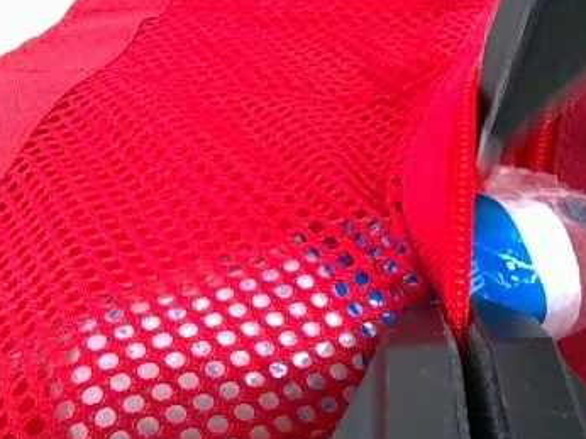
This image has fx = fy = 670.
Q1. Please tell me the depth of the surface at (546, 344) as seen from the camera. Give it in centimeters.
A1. 7 cm

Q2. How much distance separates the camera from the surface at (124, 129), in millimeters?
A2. 144 mm

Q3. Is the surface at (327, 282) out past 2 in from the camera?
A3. yes

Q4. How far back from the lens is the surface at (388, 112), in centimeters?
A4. 14 cm

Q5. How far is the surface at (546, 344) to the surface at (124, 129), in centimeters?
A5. 10 cm

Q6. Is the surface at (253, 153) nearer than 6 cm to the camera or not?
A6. no

